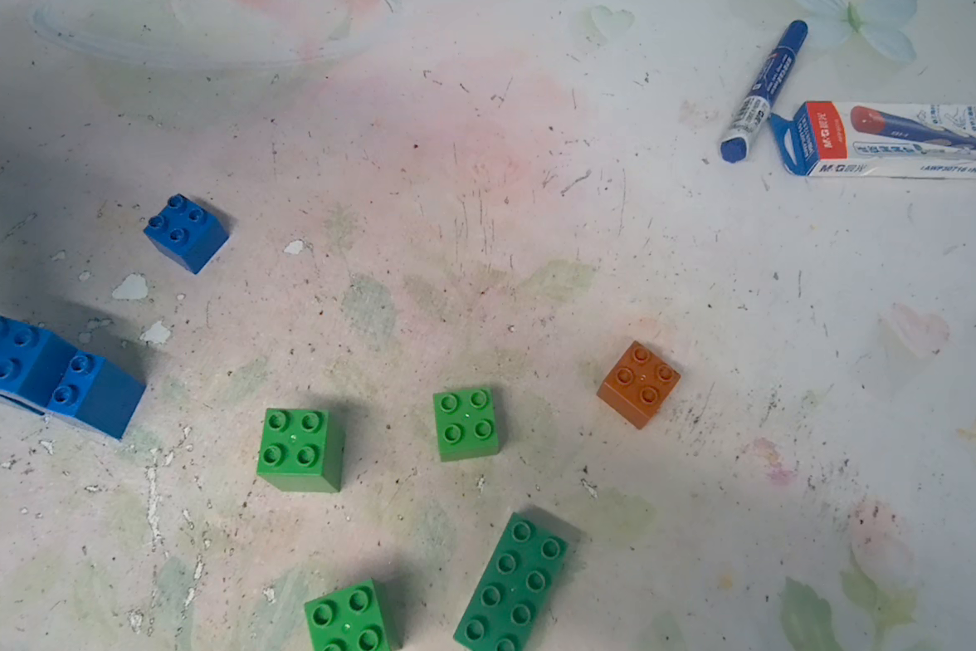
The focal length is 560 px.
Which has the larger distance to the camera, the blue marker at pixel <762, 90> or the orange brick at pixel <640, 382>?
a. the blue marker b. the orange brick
a

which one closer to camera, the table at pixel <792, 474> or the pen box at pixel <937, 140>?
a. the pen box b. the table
b

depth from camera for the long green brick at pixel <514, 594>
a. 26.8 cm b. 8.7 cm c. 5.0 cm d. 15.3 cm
a

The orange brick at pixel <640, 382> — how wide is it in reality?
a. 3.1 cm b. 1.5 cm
a

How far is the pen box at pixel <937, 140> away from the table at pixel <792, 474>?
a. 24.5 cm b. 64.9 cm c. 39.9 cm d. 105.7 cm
a

